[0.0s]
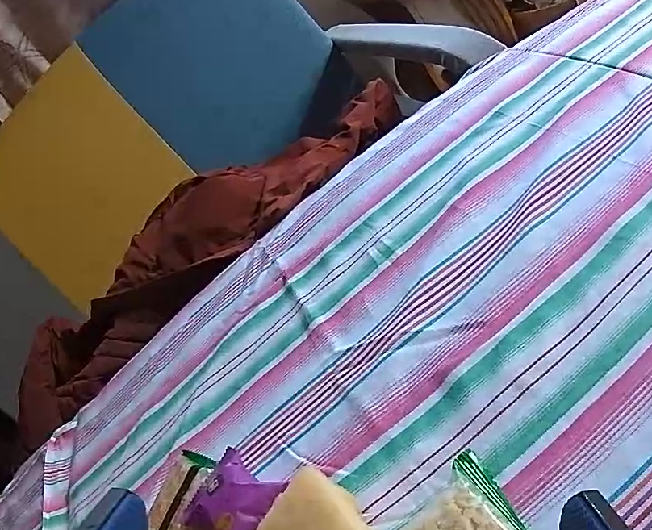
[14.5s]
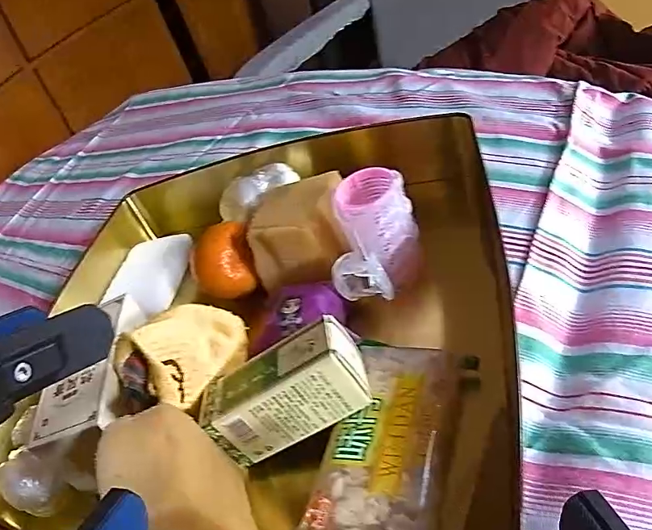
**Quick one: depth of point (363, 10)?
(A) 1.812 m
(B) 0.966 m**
(B) 0.966 m

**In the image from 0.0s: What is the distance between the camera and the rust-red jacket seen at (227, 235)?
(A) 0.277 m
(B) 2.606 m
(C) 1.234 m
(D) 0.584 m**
(D) 0.584 m

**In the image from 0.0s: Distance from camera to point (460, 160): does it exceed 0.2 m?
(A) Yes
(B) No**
(A) Yes

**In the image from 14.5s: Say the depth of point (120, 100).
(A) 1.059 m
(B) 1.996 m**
(A) 1.059 m

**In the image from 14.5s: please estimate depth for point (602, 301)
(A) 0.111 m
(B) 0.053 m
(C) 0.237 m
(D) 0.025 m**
(C) 0.237 m

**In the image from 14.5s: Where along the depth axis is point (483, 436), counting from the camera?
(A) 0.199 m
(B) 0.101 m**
(A) 0.199 m

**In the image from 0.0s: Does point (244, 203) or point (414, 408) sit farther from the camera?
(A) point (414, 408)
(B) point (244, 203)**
(B) point (244, 203)

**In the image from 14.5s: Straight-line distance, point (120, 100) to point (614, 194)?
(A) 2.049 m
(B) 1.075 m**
(B) 1.075 m

